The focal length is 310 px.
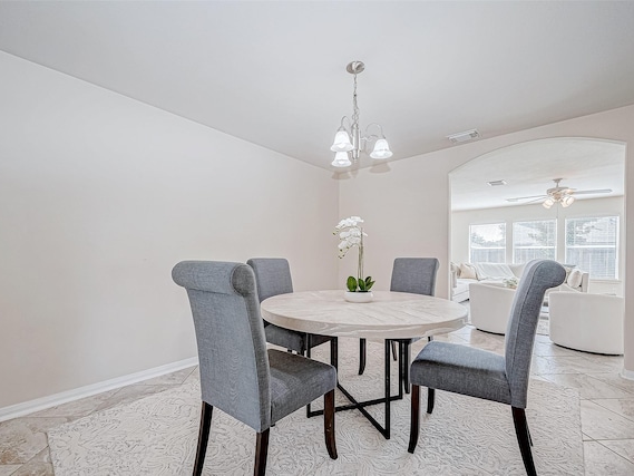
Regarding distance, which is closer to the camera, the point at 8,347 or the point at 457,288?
the point at 8,347

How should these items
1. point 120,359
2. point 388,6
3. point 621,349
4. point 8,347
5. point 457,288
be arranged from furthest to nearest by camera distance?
point 457,288 → point 621,349 → point 120,359 → point 8,347 → point 388,6

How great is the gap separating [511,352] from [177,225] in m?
2.61

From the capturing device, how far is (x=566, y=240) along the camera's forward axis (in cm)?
736

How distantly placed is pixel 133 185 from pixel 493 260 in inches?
345

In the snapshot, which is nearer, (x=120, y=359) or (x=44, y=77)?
(x=44, y=77)

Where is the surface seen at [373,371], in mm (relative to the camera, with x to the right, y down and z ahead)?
(482, 1149, 2691)

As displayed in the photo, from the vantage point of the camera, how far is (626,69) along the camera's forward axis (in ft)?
7.19

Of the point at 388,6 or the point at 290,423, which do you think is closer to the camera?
the point at 388,6

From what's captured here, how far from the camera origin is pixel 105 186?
2.31 m

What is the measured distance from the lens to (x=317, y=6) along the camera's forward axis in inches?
61.2

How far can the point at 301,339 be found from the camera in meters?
2.11

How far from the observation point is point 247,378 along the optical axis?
119 cm

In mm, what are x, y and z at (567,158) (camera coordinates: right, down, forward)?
(3313, -1048, 4257)

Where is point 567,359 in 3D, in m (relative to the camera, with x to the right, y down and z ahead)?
(2.44, 1.18, 3.13)

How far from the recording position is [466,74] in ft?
7.22

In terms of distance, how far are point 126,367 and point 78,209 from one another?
1275 mm

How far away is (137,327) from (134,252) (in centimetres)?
61

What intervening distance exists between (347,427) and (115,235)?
2.16 metres

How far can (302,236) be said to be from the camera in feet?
13.8

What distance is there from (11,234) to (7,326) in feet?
1.88

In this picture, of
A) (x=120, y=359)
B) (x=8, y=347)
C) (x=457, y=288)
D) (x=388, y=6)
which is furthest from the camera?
(x=457, y=288)

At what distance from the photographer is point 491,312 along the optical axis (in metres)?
3.98
